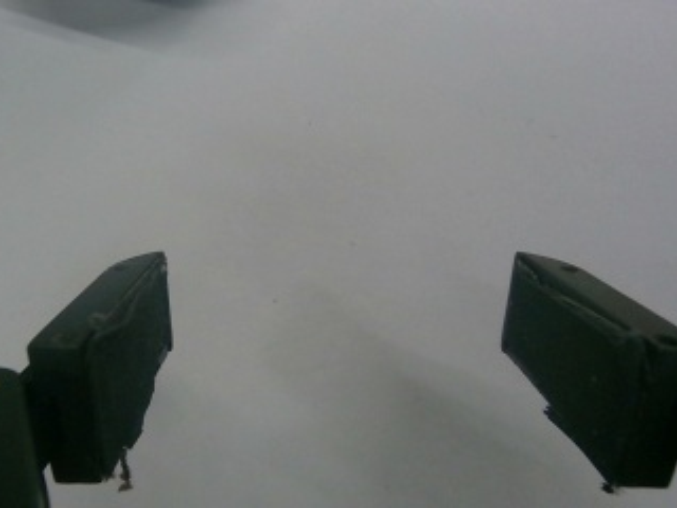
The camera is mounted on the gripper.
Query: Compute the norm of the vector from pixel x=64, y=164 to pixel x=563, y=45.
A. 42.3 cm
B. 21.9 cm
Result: B
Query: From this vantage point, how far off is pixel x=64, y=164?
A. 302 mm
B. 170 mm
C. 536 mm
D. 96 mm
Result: B
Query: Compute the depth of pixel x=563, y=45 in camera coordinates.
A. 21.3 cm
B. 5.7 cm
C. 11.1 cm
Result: A
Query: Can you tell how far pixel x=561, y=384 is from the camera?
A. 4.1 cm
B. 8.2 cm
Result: B
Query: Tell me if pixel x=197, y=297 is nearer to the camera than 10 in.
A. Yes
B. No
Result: A
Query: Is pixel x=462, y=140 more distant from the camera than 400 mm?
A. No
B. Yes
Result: A
